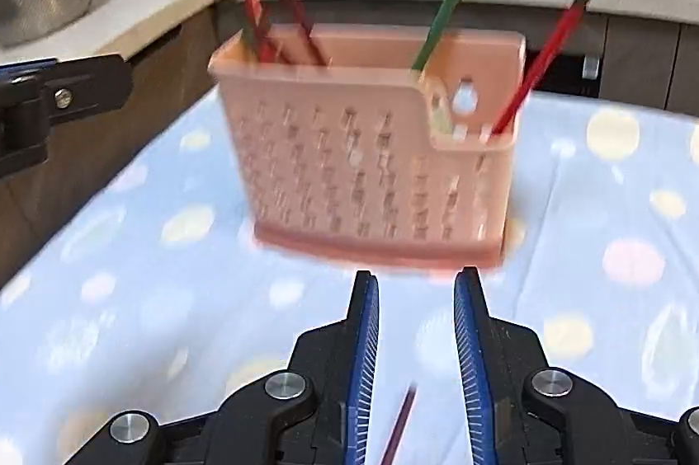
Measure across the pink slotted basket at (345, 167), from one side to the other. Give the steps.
Actual size ≈ 15.8 cm
Opposite edges: (358, 261), (368, 27)
Size in pixels = √((368 - 358)² + (261 - 27)²) = 234 px
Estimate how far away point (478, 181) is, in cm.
30.2
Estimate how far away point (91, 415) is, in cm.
24.2
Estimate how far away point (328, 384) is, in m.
0.082
